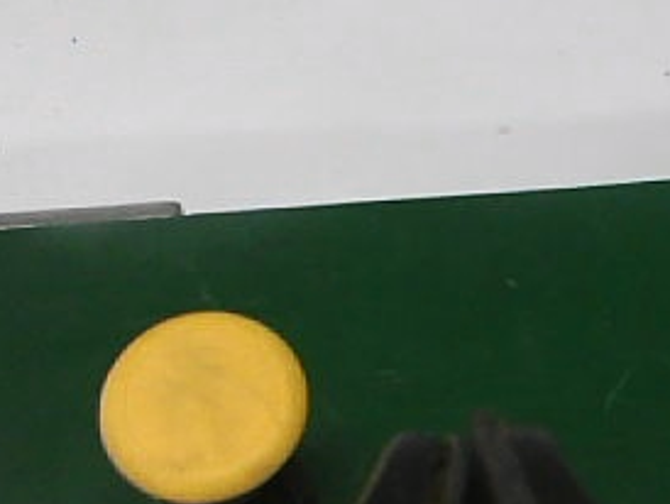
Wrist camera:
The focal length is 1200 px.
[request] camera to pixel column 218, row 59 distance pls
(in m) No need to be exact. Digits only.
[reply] 0.44
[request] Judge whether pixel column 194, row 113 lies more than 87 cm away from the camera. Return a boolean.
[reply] false
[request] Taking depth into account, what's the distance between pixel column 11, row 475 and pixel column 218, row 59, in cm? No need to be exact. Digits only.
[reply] 19
